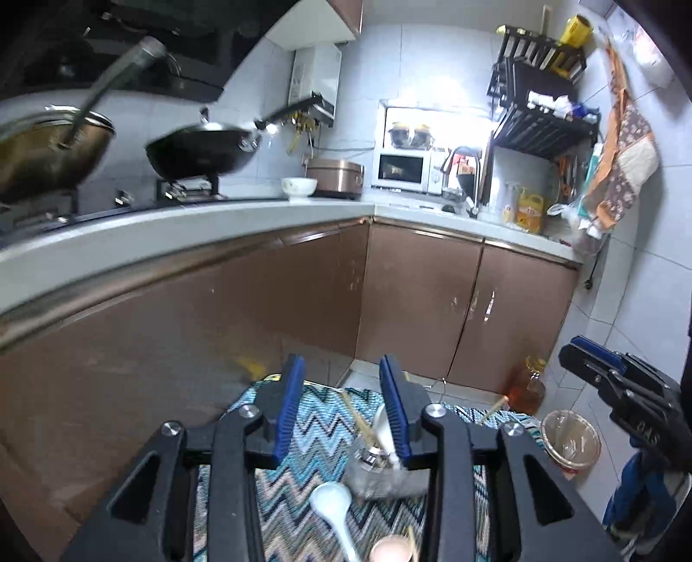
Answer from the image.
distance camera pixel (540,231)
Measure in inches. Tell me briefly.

Depth: 44.9 inches.

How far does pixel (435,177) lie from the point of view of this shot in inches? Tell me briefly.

52.0 inches or so.

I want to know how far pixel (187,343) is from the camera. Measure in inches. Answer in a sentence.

It's roughly 12.7 inches from the lens.

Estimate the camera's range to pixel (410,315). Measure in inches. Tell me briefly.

About 43.1 inches.

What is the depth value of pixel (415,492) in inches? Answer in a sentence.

The camera is 11.1 inches from pixel (415,492).

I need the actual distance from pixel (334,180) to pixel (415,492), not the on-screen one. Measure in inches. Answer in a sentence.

My estimate is 52.8 inches.

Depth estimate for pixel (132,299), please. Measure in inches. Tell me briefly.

Maybe 9.0 inches.

